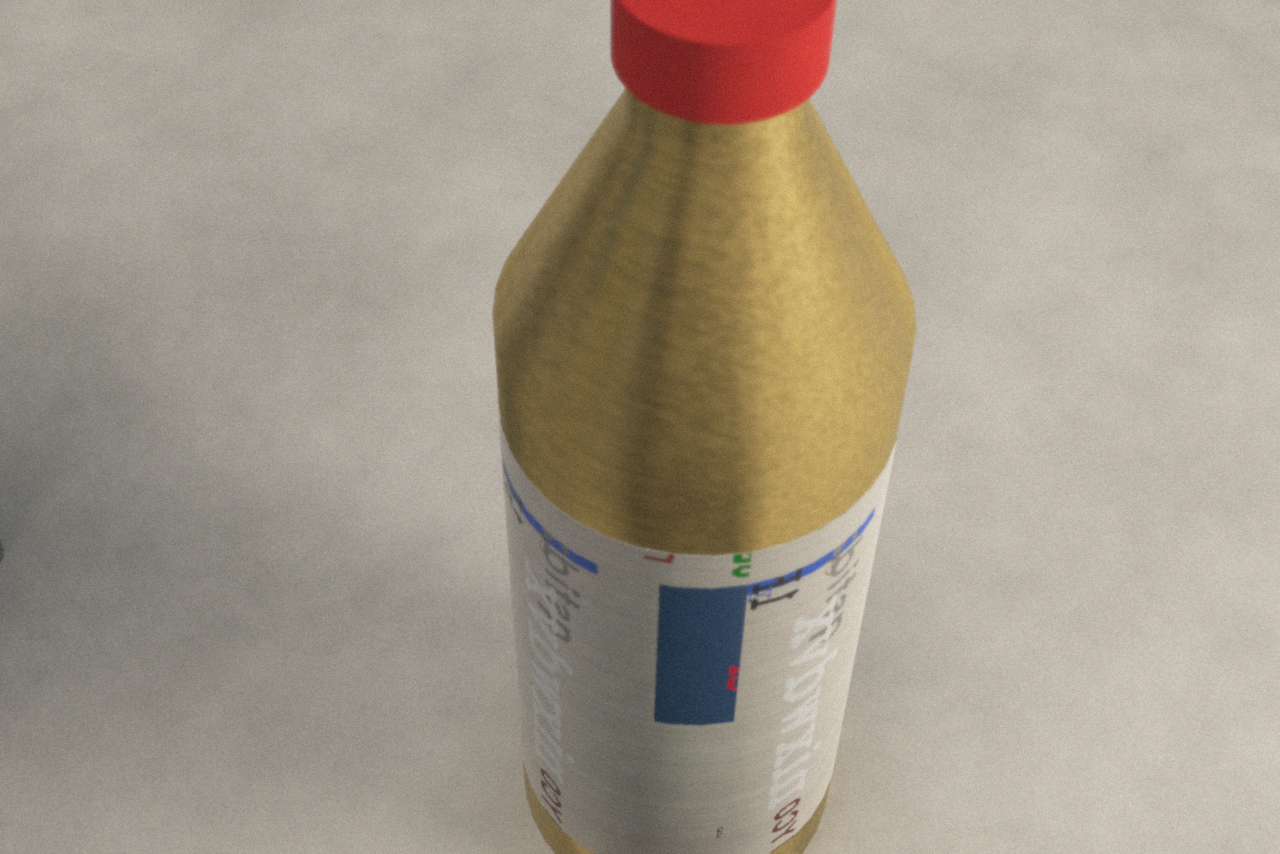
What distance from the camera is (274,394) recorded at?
1.518ft

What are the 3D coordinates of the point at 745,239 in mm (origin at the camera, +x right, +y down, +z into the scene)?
(15, -26, 249)

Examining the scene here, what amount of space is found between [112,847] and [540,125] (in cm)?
24.8

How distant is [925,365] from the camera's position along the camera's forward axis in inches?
18.61

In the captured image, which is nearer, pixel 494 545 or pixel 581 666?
pixel 581 666

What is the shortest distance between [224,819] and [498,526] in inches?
3.78

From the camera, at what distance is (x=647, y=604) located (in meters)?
0.290

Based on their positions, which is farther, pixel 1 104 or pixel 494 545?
pixel 1 104

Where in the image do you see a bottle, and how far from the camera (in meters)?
(696, 441), 0.261 meters

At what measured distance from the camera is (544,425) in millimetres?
271

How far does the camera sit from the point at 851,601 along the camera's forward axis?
1.025 ft

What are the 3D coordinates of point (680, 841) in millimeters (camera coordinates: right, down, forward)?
(8, 81, 350)

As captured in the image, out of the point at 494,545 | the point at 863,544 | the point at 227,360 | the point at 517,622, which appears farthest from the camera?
the point at 227,360

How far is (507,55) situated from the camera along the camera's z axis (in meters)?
0.554

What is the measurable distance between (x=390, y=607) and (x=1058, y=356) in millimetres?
188

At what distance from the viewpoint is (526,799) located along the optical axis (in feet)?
1.275

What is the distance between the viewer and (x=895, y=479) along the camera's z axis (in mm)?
448

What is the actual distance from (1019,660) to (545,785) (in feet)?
0.392
